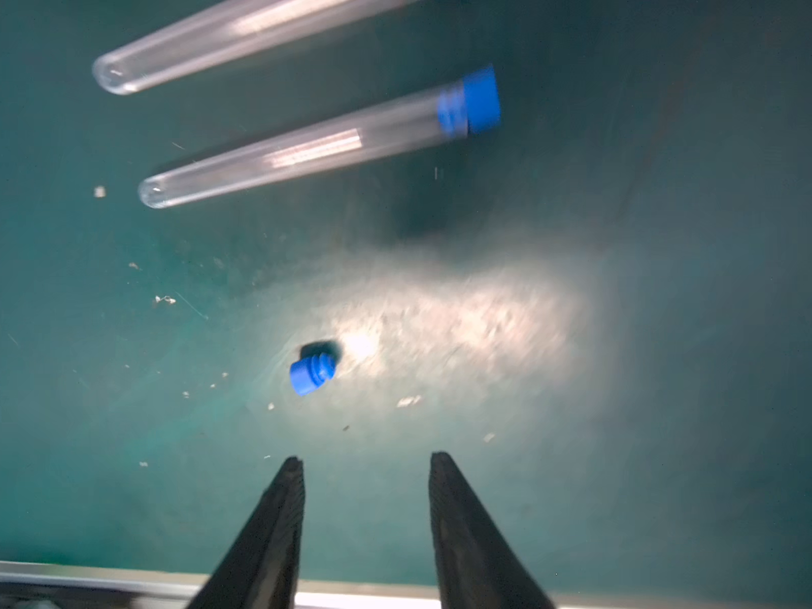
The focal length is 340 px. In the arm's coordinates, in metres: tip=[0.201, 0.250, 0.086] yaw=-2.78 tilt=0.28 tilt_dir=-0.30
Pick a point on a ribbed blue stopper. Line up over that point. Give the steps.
Ribbed blue stopper: at (311, 373)
Spot straight below the gripper: (395, 351)
Error right in the picture ≈ -0.037 m
Error up in the picture ≈ -0.008 m
Picture right, in the arm's axes = (cos(yaw), sin(yaw)) = (cos(-2.78), sin(-2.78)) = (-0.935, -0.354)
Picture up, in the arm's axes = (-sin(yaw), cos(yaw)) = (0.354, -0.935)
Move = error right · picture right + error up · picture up = -0.037 · (-0.935, -0.354) + (-0.008) · (0.354, -0.935) = (0.032, 0.021) m
Goal = tip + move = (0.201, 0.250) + (0.032, 0.021) = (0.233, 0.271) m
Distance to move = √(0.032² + 0.021²) = 0.038 m
Lined up before the move (within 0.02 m)? 0.038 ≥ 0.02, so no
